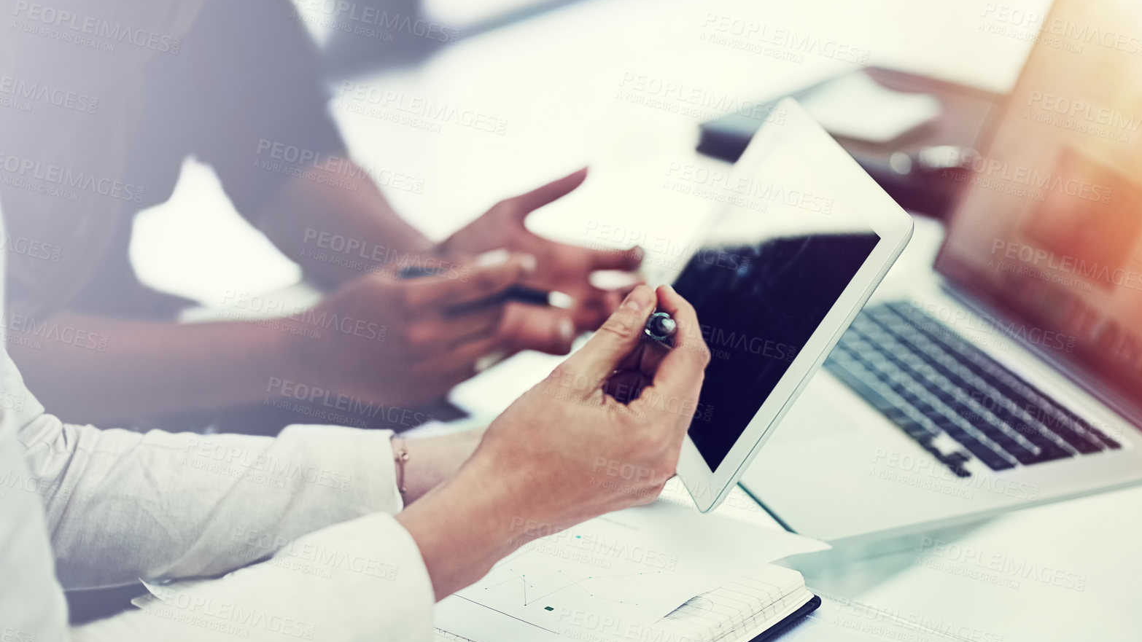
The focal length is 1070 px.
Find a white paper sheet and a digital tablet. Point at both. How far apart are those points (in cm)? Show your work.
White paper sheet: pixel (605, 581), depth ≈ 53.3 cm
Digital tablet: pixel (774, 284), depth ≈ 57.8 cm
Difference in the image plane ≈ 17.8 cm
Depth difference = 57.8 − 53.3 = 4.5 cm
Straight-line distance = √(difference in the image plane² + depth difference²) = √(17.8² + 4.5²) = 18.4 cm
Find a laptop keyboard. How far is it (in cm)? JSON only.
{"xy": [954, 393], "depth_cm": 66.5}
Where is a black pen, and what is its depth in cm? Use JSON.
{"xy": [503, 294], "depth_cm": 75.1}
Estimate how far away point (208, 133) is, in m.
0.97
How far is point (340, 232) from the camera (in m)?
0.93
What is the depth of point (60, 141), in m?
0.89
